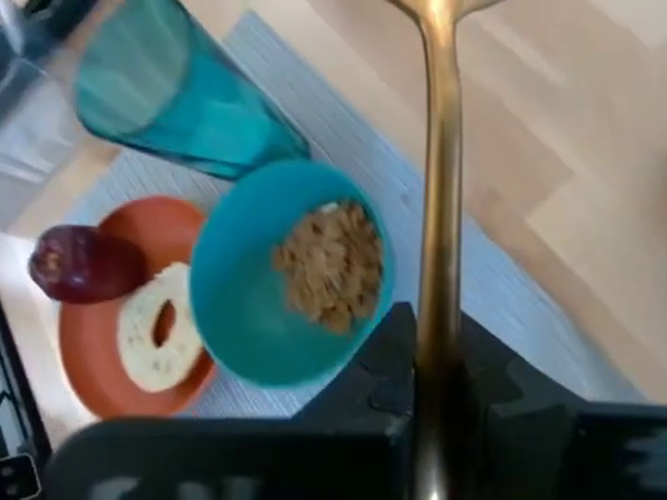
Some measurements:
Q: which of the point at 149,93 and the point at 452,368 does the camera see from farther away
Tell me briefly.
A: the point at 149,93
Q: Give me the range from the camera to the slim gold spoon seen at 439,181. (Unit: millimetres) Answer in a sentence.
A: I'd estimate 92 mm.
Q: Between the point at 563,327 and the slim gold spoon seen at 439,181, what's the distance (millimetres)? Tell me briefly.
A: About 239 mm.
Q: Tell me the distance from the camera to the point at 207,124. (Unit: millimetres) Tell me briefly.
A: 278 mm, roughly.
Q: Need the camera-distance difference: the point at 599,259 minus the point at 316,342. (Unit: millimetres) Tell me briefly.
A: -49 mm.
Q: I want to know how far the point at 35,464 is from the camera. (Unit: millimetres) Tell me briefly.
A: 450 mm from the camera.
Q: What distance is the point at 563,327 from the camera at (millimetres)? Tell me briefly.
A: Around 283 mm.
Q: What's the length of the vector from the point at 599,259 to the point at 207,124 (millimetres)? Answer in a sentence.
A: I'd say 264 mm.
